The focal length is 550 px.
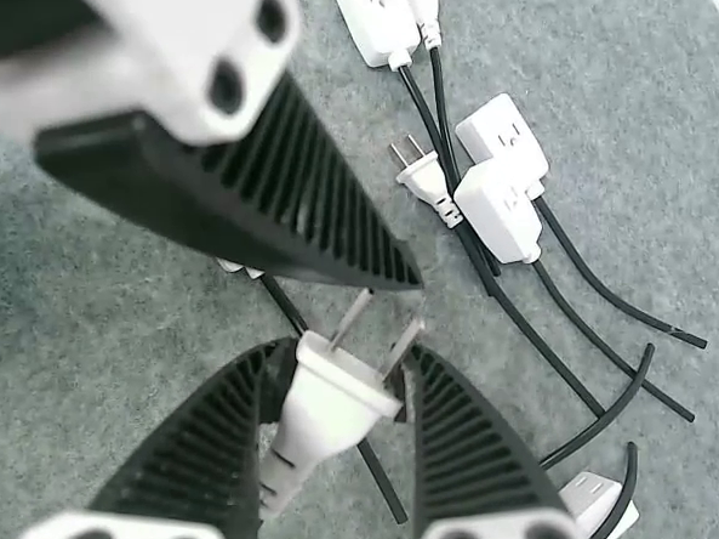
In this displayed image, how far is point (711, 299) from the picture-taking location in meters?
0.327

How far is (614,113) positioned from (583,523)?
0.233 metres

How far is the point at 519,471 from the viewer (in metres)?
0.085

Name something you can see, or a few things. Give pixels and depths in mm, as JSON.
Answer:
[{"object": "worktop", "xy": [107, 302], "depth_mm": 233}, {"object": "two-prong plug", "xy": [330, 402], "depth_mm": 109}]

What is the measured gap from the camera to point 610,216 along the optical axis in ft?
1.038

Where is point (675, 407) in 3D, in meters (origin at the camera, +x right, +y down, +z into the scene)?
(0.171, 0.074, 0.293)

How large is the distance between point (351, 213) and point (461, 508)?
1.86 inches

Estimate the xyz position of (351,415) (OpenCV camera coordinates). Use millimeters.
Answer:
(-2, 29, 110)

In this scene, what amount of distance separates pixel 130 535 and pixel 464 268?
231 millimetres

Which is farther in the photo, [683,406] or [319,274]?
[683,406]

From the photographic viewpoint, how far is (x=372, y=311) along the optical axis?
264mm

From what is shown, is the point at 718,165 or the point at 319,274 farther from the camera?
the point at 718,165

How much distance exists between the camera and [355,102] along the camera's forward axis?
282 mm

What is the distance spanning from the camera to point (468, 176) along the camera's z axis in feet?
0.902

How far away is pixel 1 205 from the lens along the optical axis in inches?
8.95

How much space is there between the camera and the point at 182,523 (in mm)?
75

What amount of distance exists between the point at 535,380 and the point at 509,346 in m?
0.022

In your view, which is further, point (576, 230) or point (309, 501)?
point (576, 230)
